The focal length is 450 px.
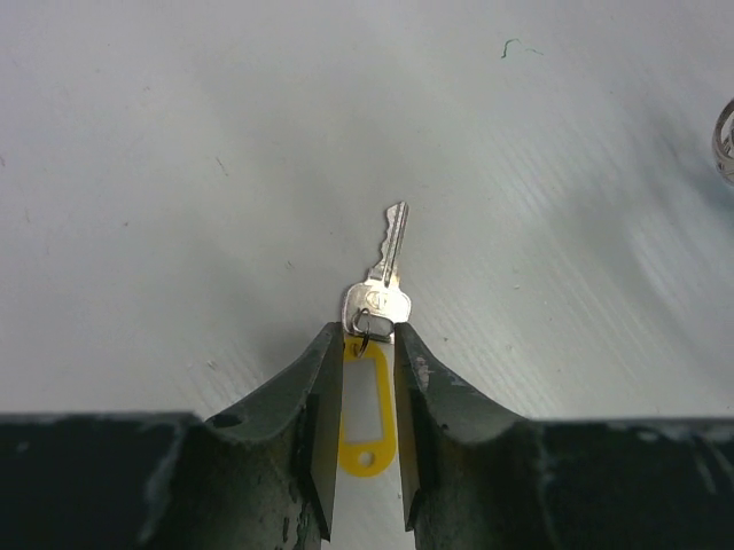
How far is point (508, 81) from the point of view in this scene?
0.588 ft

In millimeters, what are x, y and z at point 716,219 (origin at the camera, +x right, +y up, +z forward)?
(143, 23, 185)

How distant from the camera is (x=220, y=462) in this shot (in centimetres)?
3.8

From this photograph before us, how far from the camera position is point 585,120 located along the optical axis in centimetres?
18.2

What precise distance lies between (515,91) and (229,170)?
0.12 m

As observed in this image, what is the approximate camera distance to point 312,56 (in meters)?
0.17

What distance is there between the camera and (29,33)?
158 mm

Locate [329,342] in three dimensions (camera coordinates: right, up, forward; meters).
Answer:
(-0.012, -0.018, 0.121)

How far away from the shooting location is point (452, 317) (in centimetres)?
16.7

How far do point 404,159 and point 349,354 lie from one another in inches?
2.99

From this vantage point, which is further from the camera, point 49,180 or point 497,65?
point 497,65

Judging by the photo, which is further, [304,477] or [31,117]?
[31,117]

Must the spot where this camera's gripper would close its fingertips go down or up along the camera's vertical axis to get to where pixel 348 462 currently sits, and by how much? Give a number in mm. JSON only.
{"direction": "down", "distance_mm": 47}

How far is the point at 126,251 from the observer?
0.508ft

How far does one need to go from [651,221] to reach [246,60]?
17.2cm

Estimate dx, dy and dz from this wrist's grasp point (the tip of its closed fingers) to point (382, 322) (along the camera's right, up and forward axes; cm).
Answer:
(0.5, 0.2, 1.4)

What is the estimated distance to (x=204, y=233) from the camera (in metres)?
0.16

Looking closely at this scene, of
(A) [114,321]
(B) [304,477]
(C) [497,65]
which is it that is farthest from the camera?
(C) [497,65]

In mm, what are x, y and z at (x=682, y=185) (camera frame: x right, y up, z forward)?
(129, 37, 184)

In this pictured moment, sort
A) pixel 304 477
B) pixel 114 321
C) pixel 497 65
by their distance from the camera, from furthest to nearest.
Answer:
pixel 497 65, pixel 114 321, pixel 304 477

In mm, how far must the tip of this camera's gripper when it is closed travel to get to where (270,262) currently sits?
43

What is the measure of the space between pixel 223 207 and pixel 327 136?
0.153 ft

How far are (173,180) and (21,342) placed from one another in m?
0.07

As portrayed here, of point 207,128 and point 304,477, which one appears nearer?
point 304,477

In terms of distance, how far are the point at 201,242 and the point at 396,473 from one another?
0.353 feet

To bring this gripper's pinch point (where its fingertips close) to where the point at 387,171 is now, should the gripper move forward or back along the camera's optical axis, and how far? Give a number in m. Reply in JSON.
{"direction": "forward", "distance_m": 0.020}

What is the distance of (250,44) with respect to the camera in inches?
6.60
